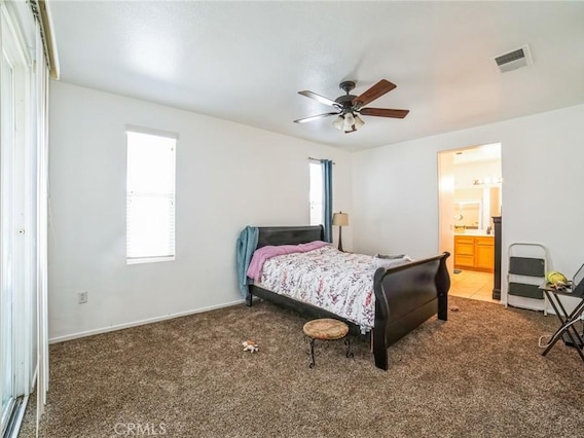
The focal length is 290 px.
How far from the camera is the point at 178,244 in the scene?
3659 mm

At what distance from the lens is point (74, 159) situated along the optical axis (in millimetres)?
2927

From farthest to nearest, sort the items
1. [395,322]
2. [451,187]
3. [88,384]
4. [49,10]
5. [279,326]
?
[451,187] → [279,326] → [395,322] → [88,384] → [49,10]

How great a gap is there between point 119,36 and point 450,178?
18.3ft

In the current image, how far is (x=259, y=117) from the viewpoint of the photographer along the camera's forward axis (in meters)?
4.01

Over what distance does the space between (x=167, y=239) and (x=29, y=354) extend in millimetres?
1786

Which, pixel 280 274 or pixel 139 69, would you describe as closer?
pixel 139 69

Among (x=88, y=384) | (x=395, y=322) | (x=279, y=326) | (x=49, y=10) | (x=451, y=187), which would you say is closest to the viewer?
(x=49, y=10)

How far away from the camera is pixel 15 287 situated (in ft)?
5.92

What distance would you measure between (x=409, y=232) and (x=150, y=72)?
4688 mm

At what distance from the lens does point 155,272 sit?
347 centimetres

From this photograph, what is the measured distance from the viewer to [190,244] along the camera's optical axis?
12.3 feet

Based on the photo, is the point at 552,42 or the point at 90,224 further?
the point at 90,224

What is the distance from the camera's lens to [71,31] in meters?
2.10

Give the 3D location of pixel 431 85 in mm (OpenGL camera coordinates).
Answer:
(1458, 1398, -3108)

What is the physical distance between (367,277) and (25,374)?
2763 millimetres

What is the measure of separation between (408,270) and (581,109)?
3220mm

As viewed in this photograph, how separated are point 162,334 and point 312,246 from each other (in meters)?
2.43

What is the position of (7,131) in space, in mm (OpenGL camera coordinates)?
(-1699, 524, -1653)

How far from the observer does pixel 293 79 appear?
9.50ft

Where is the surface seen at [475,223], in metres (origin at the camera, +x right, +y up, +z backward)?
(4.42, -0.12, -7.18)

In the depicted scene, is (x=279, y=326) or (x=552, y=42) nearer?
(x=552, y=42)

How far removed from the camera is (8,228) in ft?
5.39
